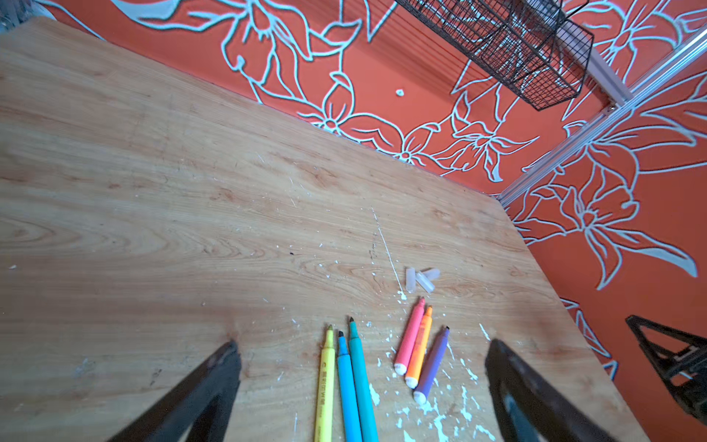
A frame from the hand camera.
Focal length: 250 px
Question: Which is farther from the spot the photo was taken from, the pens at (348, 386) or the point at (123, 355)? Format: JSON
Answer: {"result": "pens at (348, 386)"}

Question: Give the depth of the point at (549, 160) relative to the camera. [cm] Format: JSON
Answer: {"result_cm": 80.4}

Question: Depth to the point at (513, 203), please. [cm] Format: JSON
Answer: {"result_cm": 90.2}

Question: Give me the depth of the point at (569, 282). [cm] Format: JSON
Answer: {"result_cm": 71.9}

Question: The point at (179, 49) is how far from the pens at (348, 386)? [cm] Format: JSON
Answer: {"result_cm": 57.8}

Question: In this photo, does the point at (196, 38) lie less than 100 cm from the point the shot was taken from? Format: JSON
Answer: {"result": true}

